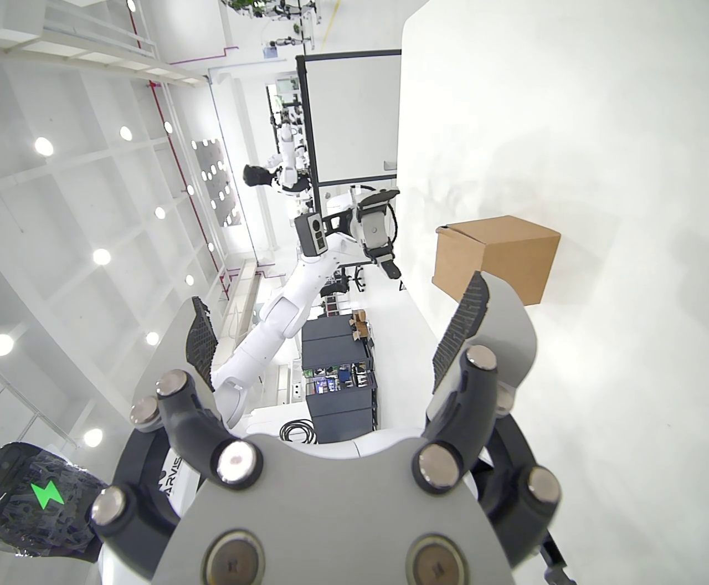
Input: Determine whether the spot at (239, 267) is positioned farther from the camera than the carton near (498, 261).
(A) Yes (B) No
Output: (A)
